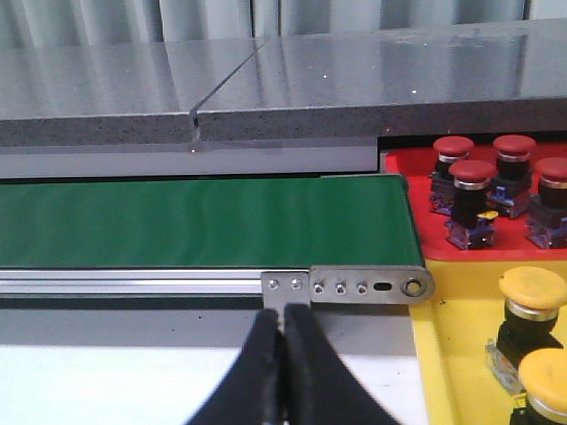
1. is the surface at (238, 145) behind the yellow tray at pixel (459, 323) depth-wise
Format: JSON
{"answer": true}
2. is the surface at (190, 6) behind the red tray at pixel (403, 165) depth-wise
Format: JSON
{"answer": true}
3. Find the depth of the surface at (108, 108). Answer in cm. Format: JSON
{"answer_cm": 65.6}
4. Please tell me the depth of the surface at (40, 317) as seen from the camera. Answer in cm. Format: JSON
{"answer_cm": 43.5}
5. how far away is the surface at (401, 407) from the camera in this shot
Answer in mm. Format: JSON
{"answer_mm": 326}
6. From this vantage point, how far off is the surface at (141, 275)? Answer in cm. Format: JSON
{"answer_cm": 36.0}
